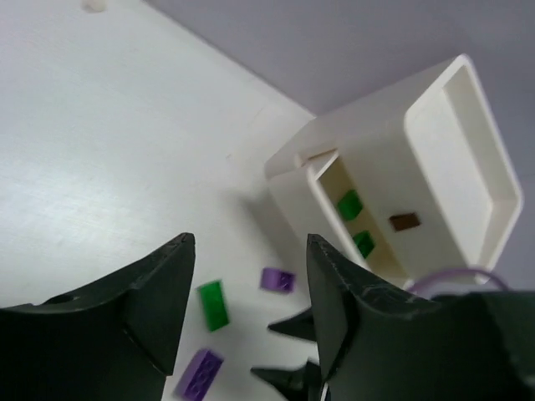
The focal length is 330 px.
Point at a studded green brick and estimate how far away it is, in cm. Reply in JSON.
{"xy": [363, 240], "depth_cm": 52.2}
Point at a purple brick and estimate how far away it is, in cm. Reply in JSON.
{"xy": [197, 378], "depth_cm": 40.9}
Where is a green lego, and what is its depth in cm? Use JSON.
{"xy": [211, 292], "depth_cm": 45.2}
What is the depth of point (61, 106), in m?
0.376
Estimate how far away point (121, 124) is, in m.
0.416
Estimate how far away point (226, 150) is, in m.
0.512
